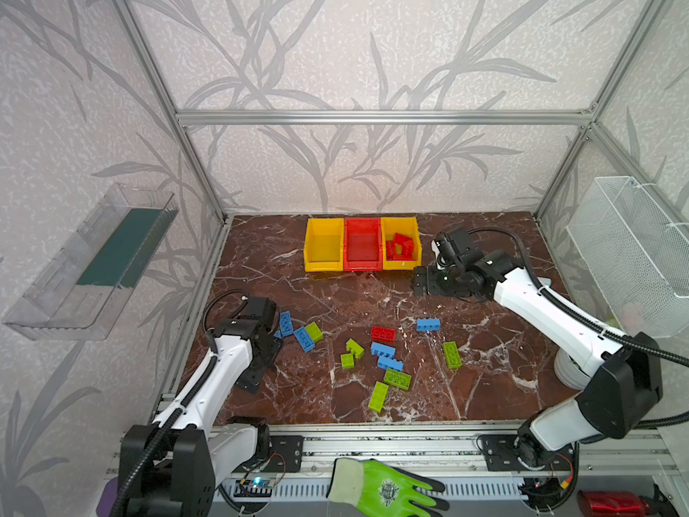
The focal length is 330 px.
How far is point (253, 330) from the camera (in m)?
0.598
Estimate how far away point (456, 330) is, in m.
0.946
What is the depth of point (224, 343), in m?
0.562
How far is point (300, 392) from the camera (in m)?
0.841
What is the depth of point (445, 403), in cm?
82.4
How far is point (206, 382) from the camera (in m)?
0.484
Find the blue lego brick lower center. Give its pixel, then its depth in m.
(384, 362), 0.857 m
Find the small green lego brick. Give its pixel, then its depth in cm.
(347, 361), 87.4 cm
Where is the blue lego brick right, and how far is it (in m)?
(424, 324), 0.932 m
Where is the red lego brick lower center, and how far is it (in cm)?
(387, 335), 92.2 cm
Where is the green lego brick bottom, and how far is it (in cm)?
(376, 402), 81.3 cm
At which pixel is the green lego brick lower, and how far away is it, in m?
(395, 379), 0.841 m
